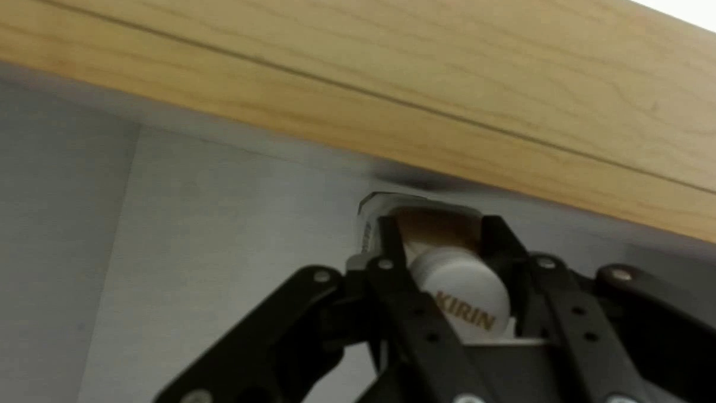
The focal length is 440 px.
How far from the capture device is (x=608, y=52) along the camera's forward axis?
13.3 centimetres

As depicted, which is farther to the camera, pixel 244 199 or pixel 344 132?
pixel 244 199

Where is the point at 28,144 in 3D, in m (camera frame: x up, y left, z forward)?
(0.029, 0.166, 0.223)

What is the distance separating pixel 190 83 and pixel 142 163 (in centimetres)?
30.1

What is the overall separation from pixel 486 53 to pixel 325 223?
29.3cm

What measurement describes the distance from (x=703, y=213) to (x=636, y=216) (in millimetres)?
26

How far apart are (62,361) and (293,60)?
342 mm

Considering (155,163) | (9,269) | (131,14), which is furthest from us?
(155,163)

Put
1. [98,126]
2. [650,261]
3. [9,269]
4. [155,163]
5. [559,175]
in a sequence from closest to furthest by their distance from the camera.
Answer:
[559,175], [9,269], [98,126], [155,163], [650,261]

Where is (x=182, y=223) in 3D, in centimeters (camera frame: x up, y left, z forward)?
(-1.9, 15.6, 38.8)

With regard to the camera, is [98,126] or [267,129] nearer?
[267,129]

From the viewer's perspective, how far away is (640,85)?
136mm

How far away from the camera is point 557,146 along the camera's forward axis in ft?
0.432

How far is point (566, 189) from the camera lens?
0.134m

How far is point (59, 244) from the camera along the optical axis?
0.928 feet

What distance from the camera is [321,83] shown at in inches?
4.70

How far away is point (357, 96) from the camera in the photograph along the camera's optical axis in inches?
4.77

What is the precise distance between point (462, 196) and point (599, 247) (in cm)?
32.4

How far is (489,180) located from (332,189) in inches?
11.05

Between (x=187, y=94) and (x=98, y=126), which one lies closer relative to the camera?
(x=187, y=94)

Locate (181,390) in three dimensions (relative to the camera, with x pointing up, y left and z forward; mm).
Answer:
(-35, 33, 81)

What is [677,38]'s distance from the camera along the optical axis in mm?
137

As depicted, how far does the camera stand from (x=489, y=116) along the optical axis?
12.7 centimetres
